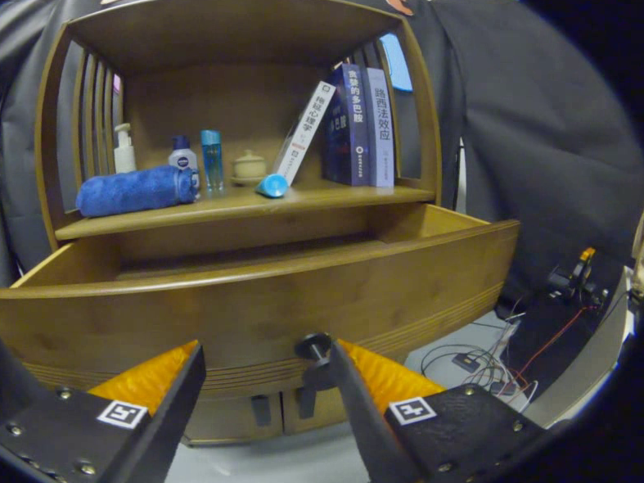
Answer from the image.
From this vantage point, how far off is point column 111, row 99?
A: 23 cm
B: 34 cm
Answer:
B
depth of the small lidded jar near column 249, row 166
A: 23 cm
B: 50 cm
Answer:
B
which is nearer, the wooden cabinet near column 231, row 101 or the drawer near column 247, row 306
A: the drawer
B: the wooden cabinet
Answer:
A
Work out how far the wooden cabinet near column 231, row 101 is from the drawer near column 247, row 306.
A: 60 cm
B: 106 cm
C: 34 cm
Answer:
A
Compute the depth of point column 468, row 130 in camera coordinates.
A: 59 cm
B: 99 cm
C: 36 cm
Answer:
B
